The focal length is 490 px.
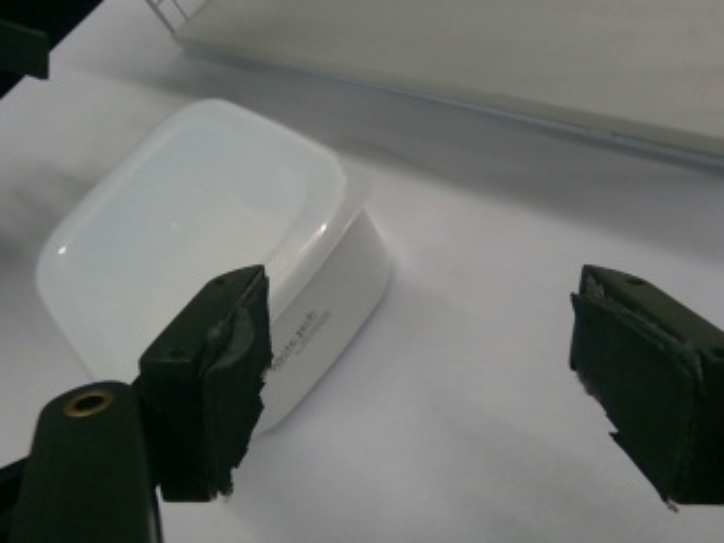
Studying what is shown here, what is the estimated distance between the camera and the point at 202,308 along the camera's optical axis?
84mm

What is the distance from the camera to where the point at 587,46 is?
0.735 feet

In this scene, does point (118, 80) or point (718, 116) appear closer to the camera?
point (718, 116)

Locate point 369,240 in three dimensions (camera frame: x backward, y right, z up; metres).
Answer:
(-0.204, 0.004, 0.013)

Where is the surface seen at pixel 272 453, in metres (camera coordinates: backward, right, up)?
(-0.200, -0.036, -0.074)

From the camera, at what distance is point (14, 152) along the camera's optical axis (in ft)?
1.353

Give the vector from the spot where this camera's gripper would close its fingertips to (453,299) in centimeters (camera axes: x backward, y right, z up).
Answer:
(-9.2, 2.5, -0.5)

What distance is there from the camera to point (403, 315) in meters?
0.209

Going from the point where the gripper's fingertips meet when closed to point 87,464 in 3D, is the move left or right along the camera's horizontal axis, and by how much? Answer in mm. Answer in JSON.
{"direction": "left", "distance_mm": 44}

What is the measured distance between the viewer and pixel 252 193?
0.187 metres

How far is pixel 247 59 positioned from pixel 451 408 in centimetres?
28.0

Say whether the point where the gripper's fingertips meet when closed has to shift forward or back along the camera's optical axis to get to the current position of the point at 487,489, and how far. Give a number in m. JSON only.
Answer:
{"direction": "forward", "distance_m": 0.053}

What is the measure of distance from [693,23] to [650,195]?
0.275ft

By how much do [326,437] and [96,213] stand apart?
0.453 feet

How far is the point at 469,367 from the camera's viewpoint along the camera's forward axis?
7.37 inches

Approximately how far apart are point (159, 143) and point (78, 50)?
332mm

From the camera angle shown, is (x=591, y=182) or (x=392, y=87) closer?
(x=591, y=182)

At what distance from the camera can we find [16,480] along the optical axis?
0.064m

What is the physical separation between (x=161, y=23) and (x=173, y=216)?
320mm

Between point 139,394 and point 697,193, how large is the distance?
0.205 m

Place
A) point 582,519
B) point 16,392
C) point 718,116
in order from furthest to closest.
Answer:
point 16,392
point 718,116
point 582,519

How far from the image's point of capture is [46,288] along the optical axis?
206mm

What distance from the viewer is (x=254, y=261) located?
17.2 cm

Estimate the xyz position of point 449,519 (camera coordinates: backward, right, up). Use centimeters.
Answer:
(-16.5, 3.0, -8.4)

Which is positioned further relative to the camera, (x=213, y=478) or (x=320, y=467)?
(x=320, y=467)

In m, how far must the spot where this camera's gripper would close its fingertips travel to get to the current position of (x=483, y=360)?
0.086

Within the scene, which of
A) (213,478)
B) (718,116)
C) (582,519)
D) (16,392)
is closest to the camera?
(213,478)
